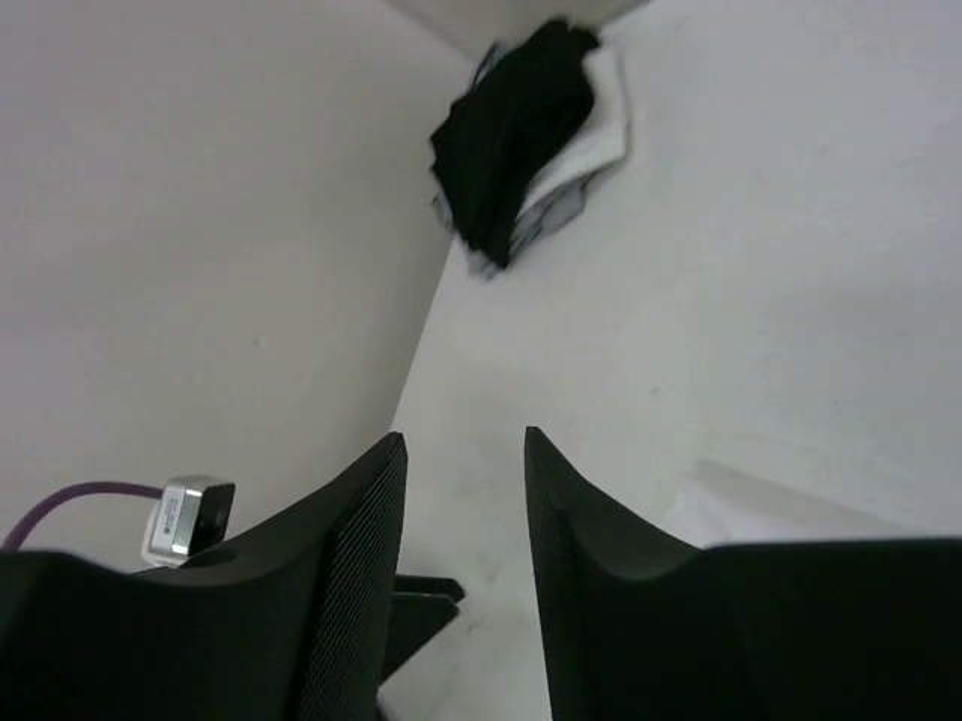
how much further forward from the jaw tips to the cloth at (556, 199)
Give it in cm. Number only. 37
Which direction and how far sideways to align the fingertips with the cloth at (556, 199)? Give it in cm. Number only. Use signs: + is right. 7
How far left or right should I steer the arm to line up with the black garment at (532, 104)? Give it in cm. Number only. Positive means right. 5
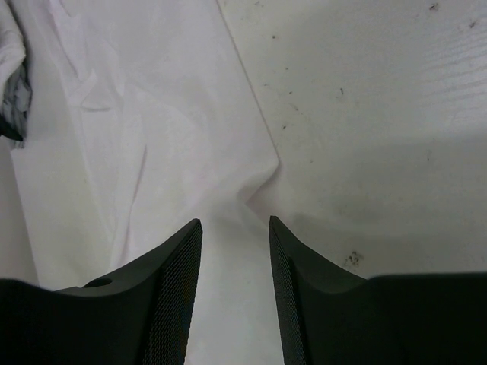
how much further forward from the jaw tips to the cloth at (176, 146)
Give it in cm. Number only. 8
Which direction and how far sideways to align the fingertips with the cloth at (176, 146)? Give it in cm. Number only. Positive means right. -5
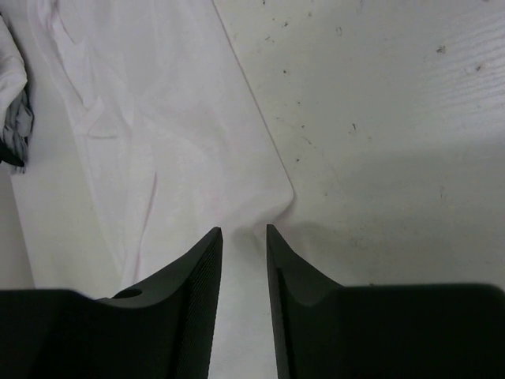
how much further forward from the jaw tips to the cloth at (177, 153)
Give it in cm. Number only. 9
Which direction and how far sideways to align the fingertips with the cloth at (177, 153)? Give it in cm. Number only. Positive means right. -5
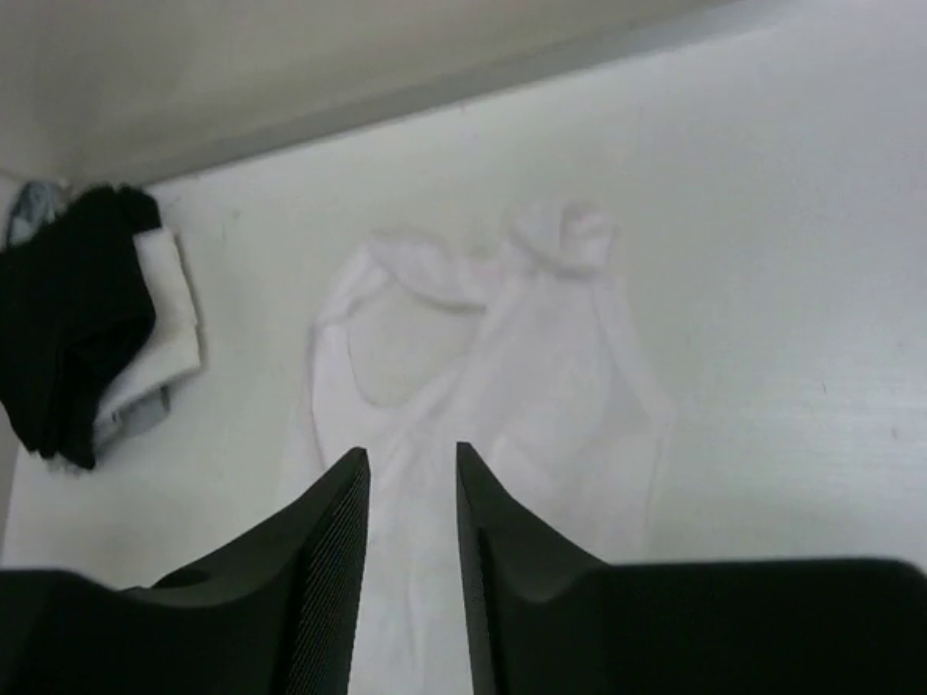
how much further forward from the jaw tips to the black garment at (59, 318)
Give it in cm. Number only. 25
Which direction and how far sideways to align the fingertips with the black garment at (59, 318)? Give it in cm. Number only. Use signs: + is right. -27
